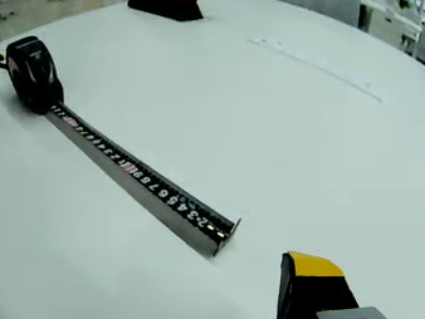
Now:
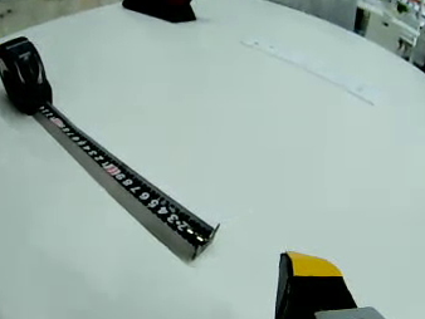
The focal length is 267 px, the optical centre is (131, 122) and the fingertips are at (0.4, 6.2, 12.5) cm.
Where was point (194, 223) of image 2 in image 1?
[214, 219]
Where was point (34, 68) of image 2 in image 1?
[45, 67]
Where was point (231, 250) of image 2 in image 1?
[251, 245]
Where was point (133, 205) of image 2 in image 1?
[153, 202]
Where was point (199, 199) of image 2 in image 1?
[216, 195]
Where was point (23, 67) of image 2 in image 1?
[34, 66]
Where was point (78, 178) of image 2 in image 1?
[93, 177]
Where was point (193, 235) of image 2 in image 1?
[213, 231]
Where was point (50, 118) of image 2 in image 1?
[63, 117]
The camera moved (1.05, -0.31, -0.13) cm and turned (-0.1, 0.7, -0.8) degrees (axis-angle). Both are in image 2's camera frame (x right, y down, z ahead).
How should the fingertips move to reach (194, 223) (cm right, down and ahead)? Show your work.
In image 1: (214, 219)
Lens distortion: too large to triangulate
Depth by eye ≈ 17.6 cm
Right of the camera ≈ 4.5 cm
Down from the camera ≈ 7.2 cm
From the fingertips = (right, down, depth) - fingertips = (4.5, 7.2, 17.6) - (0.4, 6.2, 12.5) = (4.1, 1.0, 5.1) cm
Between the fingers? no
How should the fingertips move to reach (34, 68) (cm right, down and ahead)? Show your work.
In image 1: (45, 67)
Lens distortion: small
Corrected for the turn = (45, 67) rotated by (0.1, -0.7, 0.8) degrees = (42, 65)
Parallax in x = 42 - 34 = 8 px, too small to triangulate
Depth by eye ≈ 29.1 cm
Right of the camera ≈ -11.3 cm
Down from the camera ≈ -6.3 cm
From the fingertips = (right, down, depth) - fingertips = (-11.3, -6.3, 29.1) - (0.4, 6.2, 12.5) = (-11.7, -12.5, 16.6) cm
Between the fingers? no
